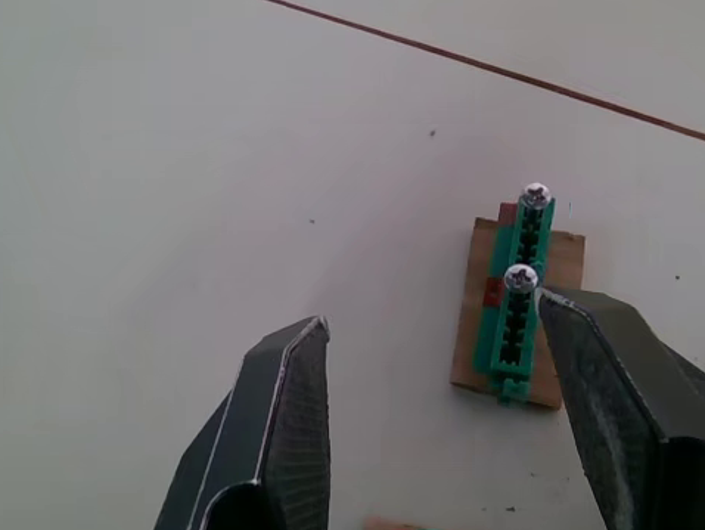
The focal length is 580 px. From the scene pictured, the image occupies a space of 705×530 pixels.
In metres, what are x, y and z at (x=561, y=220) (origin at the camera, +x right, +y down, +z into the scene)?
(0.052, -0.011, 0.143)

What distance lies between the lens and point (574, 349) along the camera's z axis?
3.31 inches

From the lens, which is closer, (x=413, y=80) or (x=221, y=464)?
(x=221, y=464)

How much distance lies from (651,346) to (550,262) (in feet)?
0.207

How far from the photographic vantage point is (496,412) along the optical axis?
0.408 feet

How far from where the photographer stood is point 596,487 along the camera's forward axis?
78 millimetres

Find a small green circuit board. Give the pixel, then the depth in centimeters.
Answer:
(516, 312), 12.2 centimeters

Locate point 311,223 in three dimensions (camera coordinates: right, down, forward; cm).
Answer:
(-1.0, -1.0, 14.9)

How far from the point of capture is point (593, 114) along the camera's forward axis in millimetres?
156

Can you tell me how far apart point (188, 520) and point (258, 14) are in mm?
162

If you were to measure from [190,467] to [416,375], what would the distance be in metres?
0.070

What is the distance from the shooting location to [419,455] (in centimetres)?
12.1

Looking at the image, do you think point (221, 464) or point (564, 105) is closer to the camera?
point (221, 464)

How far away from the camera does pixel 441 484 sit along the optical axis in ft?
0.387

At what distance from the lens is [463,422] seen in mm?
124

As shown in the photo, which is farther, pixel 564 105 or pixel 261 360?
pixel 564 105

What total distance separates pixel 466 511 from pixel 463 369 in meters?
0.029

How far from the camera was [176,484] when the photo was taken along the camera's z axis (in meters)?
0.067
